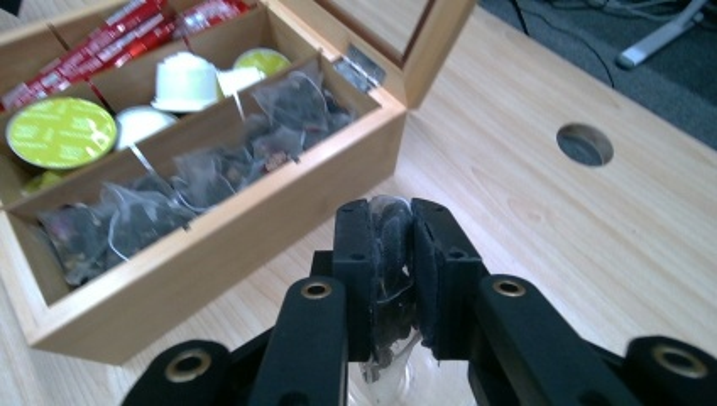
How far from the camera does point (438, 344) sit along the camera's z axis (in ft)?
0.266

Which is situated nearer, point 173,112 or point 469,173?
point 173,112

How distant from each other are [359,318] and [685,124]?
1.630 metres

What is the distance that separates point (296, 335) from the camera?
0.059 meters

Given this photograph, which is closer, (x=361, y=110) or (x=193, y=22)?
(x=361, y=110)

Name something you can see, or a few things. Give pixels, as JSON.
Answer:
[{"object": "tea bag", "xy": [389, 246]}]

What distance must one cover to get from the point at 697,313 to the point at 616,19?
1.711 metres

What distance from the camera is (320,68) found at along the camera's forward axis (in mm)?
264

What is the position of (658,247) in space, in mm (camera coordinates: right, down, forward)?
(230, 34, 279)

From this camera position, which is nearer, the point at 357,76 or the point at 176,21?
the point at 357,76

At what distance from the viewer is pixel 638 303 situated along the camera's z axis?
25.6cm

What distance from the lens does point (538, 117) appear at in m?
0.340

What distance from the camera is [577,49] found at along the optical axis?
1.398 metres

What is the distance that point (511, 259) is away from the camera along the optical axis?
269 millimetres

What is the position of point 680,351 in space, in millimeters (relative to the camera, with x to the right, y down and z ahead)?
(49, 23, 56)

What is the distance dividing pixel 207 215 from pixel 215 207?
2.3cm

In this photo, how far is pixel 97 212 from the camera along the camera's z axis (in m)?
0.206

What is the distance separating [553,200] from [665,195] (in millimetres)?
98
